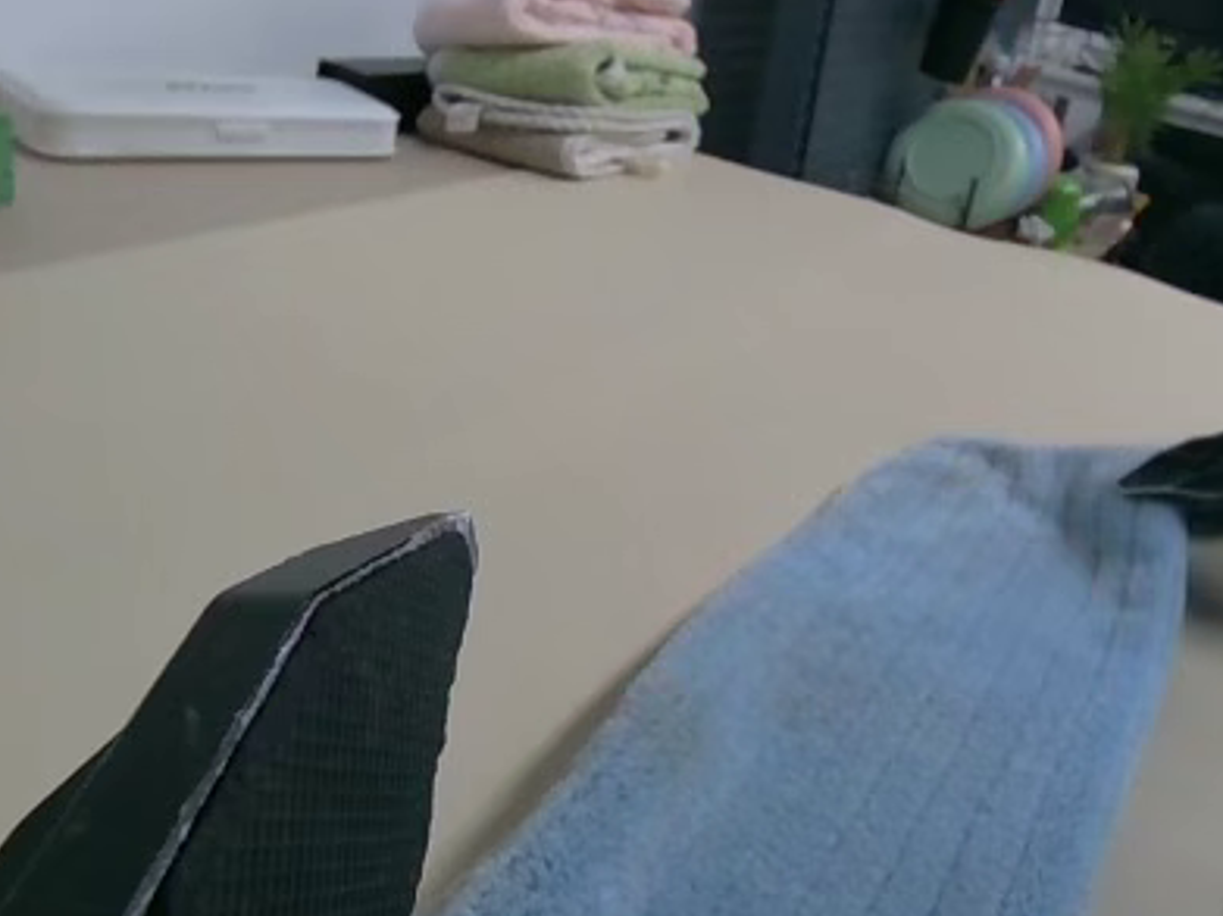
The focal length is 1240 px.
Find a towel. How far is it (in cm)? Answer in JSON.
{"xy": [620, 76], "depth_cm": 78.0}
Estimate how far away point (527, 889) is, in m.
0.214
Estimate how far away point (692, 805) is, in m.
0.240
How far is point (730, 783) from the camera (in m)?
0.248
